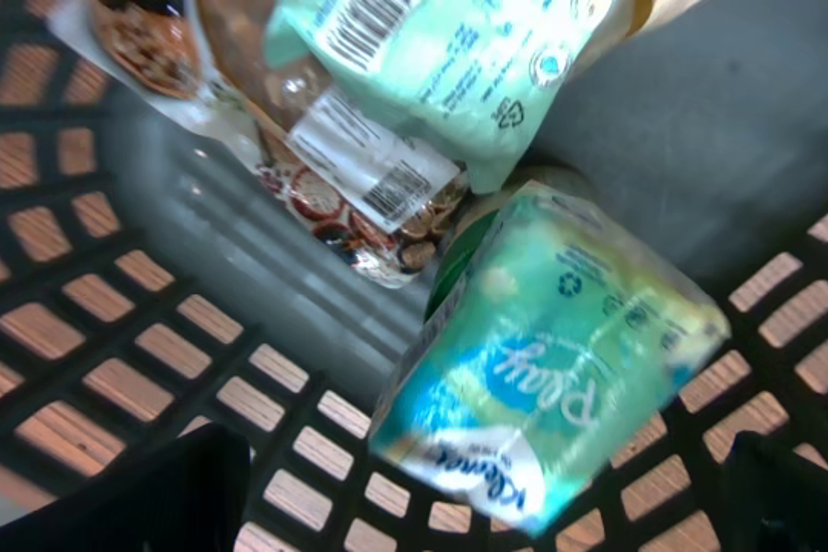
Before grasping the basket @ (135, 358), does the gripper need to go left? -> Yep.
need to line up on the teal packet @ (572, 331), how much each way
A rough figure will do. Tell me briefly. -> That's 2 centimeters to the right and 2 centimeters up.
How far does the camera sit from the teal packet @ (572, 331)? A rough figure will do. Tell me briefly. -> Its depth is about 10 centimeters.
The basket @ (135, 358) is how far from the camera? A rough figure will do. Tell me briefly. -> Somewhere near 18 centimeters.
